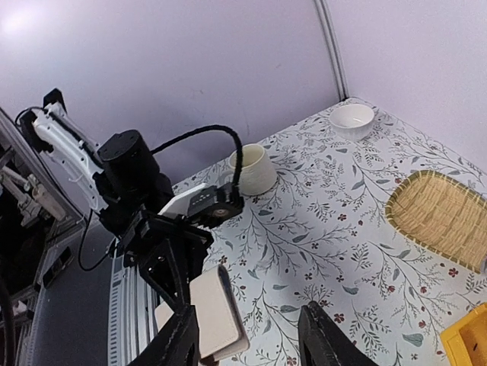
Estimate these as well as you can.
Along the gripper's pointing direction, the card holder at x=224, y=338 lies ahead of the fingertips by 4.5 cm.
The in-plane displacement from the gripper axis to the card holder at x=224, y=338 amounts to 1.7 cm to the left and 9.7 cm down.
